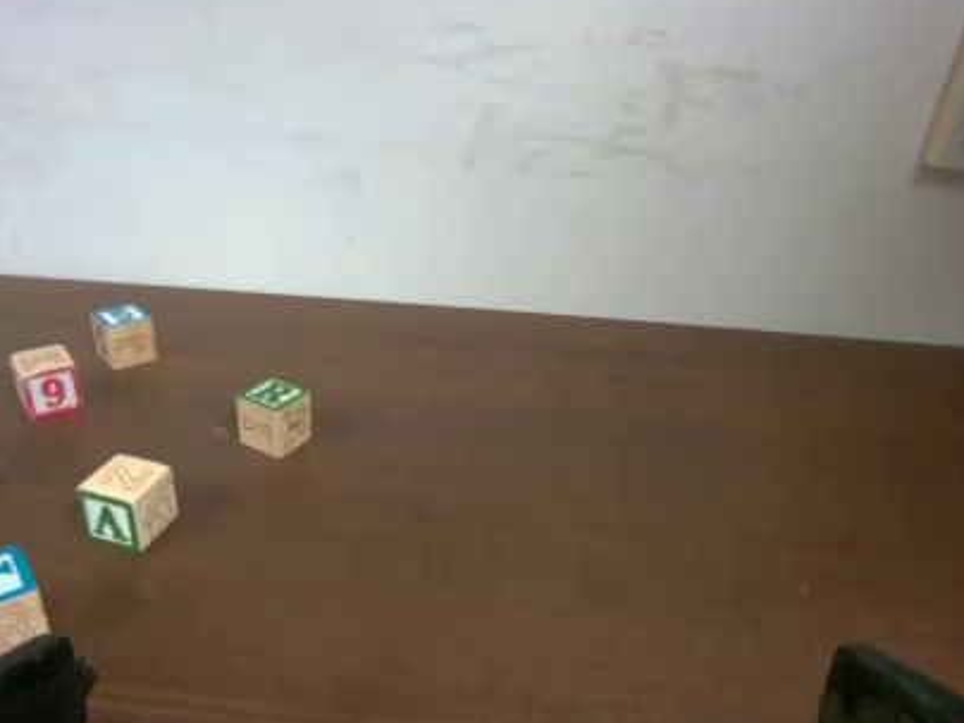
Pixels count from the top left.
Q1. gripper needs to line up with the pale tan block @ (130, 504). which way should it move sideways, left or right?
A1. Left

Q2. Can you tell me whether moving the gripper 10 cm forward would leave its fingertips short of the pale tan block @ (130, 504)? Answer yes or no.
A2. Yes

